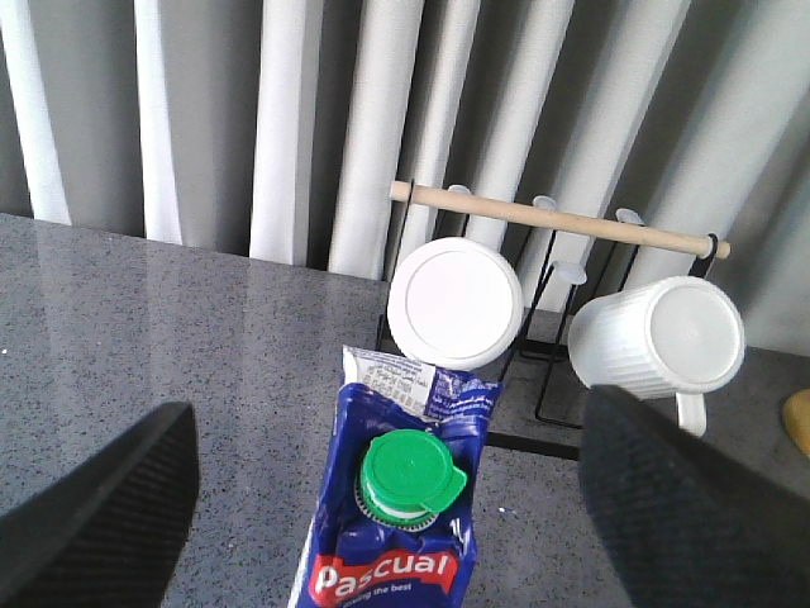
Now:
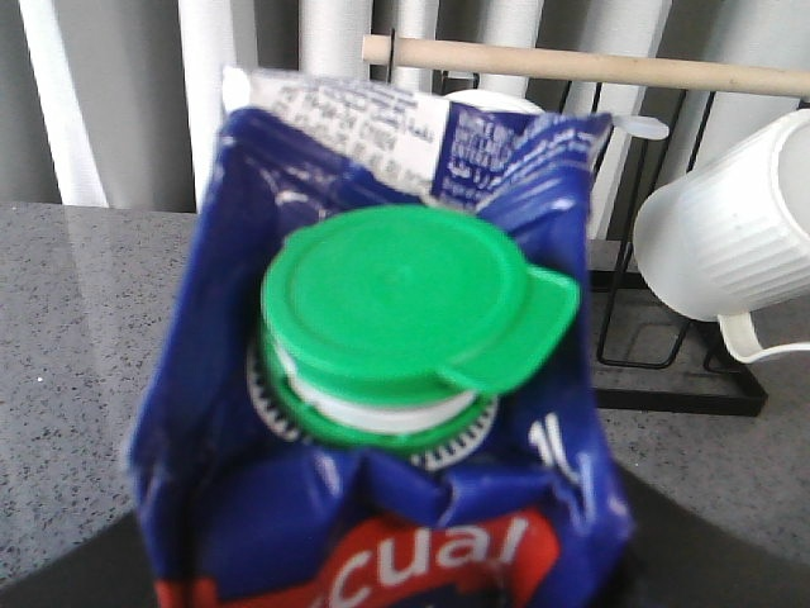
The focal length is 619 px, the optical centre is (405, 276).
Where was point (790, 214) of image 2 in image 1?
[655, 348]
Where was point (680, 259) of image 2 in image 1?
[592, 358]
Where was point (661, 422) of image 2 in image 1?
[572, 468]
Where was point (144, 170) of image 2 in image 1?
[214, 220]
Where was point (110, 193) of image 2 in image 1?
[186, 235]
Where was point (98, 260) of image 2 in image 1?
[175, 292]
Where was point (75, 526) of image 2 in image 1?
hidden
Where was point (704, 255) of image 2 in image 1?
[605, 361]
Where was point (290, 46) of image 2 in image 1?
[338, 144]
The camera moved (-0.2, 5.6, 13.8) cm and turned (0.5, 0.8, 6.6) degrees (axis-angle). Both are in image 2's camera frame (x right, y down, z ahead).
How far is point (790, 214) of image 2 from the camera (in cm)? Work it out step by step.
Same point in image 1: (655, 348)
Lens distortion: small
Without the rotation = (655, 348) rotated by (-0.5, -0.8, -6.6) degrees = (652, 324)
Shift in x = 652 - 790 = -138 px
Pixels from centre = 652 - 405 = 247 px
Depth = (focal length * move right - pixels from centre * move ahead) / shift = (619 * (-0.2) - 247 * 13.8) / (-138) = (-123.8 - 3408.6) / (-138) = -3532.4 / (-138) = 25.6 cm
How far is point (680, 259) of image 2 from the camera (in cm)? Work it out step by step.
Same point in image 1: (592, 358)
Lens distortion: small
Without the rotation = (592, 358) rotated by (-0.5, -0.8, -6.6) degrees = (591, 342)
Shift in x = 591 - 680 = -89 px
Pixels from centre = 591 - 405 = 186 px
Depth = (focal length * move right - pixels from centre * move ahead) / shift = (619 * (-0.2) - 186 * 13.8) / (-89) = (-123.8 - 2566.8) / (-89) = -2690.6 / (-89) = 30.2 cm
